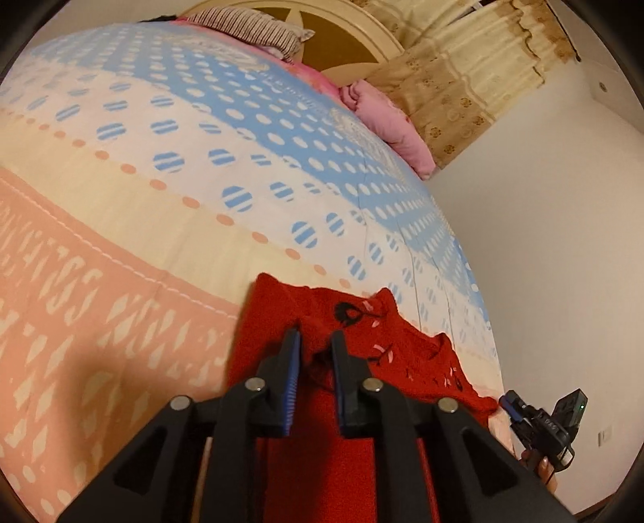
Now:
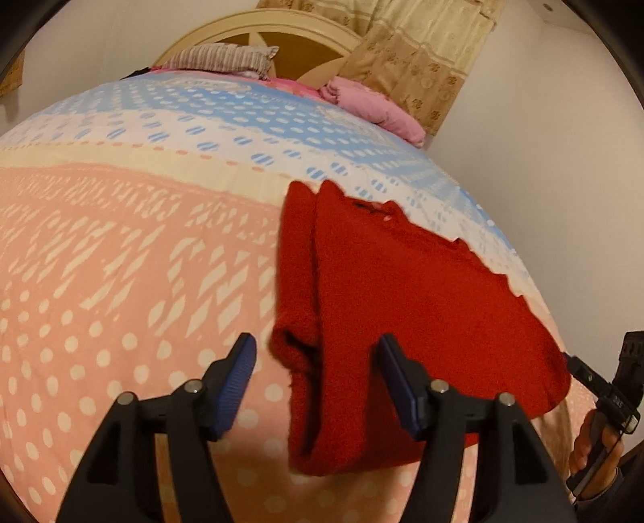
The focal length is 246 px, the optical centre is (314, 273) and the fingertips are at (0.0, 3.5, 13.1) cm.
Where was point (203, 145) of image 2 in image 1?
[162, 159]
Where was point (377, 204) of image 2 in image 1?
[369, 303]
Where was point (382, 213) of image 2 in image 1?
[372, 317]
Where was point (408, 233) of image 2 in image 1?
[394, 344]
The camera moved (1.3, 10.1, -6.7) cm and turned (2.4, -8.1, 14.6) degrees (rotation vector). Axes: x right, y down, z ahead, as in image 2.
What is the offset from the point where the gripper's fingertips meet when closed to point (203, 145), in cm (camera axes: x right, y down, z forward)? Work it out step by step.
In image 1: (162, 159)
Lens distortion: too large to triangulate
Depth ≈ 25.2 cm
Right of the camera ≈ -13.8 cm
Down from the camera ≈ -15.9 cm
From the fingertips = (right, down, depth) - fingertips = (-13.8, -15.9, 25.2) - (0.0, 3.5, 13.1) = (-13.8, -19.4, 12.1) cm
Would the fingertips close on that exact spot? no
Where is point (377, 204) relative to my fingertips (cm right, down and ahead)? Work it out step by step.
In image 1: (369, 303)
Lens distortion: small
Corrected for the turn = (369, 303) rotated by (-2.4, 8.1, -14.6) degrees = (415, 295)
Parallax in y = 295 - 204 = 91 px
Pixels from centre = 295 - 273 = 22 px
Depth = (focal length · move down - pixels from centre · move ahead) / parallax = (246 · 10.1 - 22 · (-6.7)) / 91 = (2484.6 - (-147.4)) / 91 = 2632 / 91 = 28.9 cm
Right of the camera ≈ 7.7 cm
Down from the camera ≈ -8.6 cm
From the fingertips = (right, down, depth) - fingertips = (7.7, -8.6, 28.9) - (0.0, 3.5, 13.1) = (7.7, -12.1, 15.8) cm
Would the fingertips close on that exact spot? no
